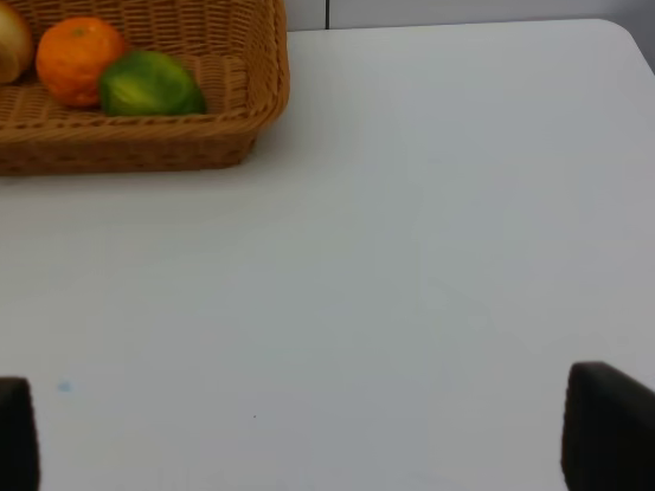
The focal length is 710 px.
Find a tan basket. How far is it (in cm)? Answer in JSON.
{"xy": [224, 25], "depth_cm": 62.0}
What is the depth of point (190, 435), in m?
0.399
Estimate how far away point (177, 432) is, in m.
0.401
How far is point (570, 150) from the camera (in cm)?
54.5
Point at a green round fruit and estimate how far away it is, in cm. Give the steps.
Location: (148, 82)
Endpoints: (100, 83), (196, 83)
Size in pixels = 196 - 100 = 96 px
Actual size ≈ 6.8 cm
Depth = focal length · actual size / size in pixels = 710 · 6.8 / 96 = 50.3 cm
